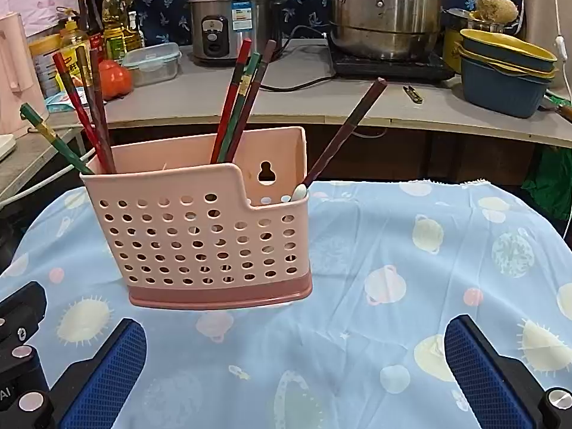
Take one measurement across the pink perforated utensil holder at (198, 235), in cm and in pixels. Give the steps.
True size ≈ 15.9 cm
Edge pixels: (191, 136), (208, 308)
Apparent size = √((208 − 191)² + (308 − 136)²) = 173 px
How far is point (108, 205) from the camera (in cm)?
27.7
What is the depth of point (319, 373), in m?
0.277
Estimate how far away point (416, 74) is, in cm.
74.8
